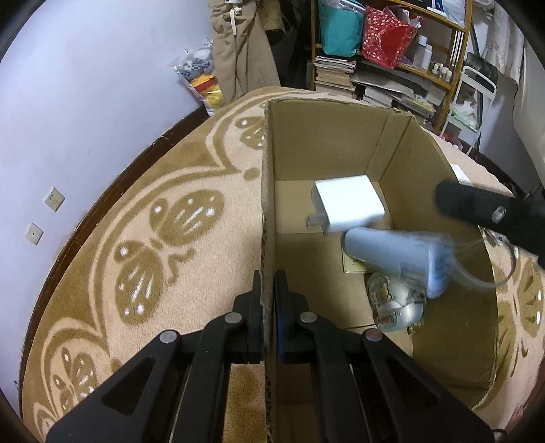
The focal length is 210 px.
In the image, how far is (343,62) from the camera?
70.1 cm

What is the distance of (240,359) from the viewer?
0.211 feet

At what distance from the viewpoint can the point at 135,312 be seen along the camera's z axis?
188 millimetres

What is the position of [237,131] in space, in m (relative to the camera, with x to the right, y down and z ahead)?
(-0.055, -0.159, 0.340)

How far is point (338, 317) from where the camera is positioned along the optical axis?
169mm

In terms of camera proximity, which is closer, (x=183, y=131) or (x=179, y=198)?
(x=179, y=198)

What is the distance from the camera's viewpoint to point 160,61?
696mm

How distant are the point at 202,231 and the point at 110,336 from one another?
0.604ft

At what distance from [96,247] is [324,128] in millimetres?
349

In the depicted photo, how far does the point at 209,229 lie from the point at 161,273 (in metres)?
0.077

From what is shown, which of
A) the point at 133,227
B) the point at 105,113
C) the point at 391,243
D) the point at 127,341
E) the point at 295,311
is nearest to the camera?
the point at 295,311

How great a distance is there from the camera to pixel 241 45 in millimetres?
697

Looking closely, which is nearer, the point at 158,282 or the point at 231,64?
the point at 158,282

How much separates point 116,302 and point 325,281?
245mm

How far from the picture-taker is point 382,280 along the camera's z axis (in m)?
0.152

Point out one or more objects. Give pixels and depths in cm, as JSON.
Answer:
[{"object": "open cardboard box", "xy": [327, 136], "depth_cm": 18.6}, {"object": "white charger", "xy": [349, 206], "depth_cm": 19.1}, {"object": "hanging coat", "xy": [242, 44], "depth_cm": 69.9}]

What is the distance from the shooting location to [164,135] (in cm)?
97.7

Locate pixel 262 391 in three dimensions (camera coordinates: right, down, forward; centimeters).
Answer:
(-0.7, 15.0, 14.3)
